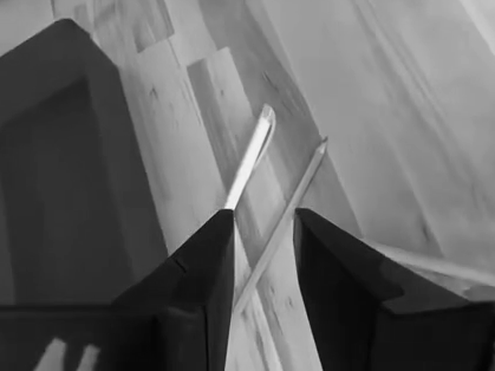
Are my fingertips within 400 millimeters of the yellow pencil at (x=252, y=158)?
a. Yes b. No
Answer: a.
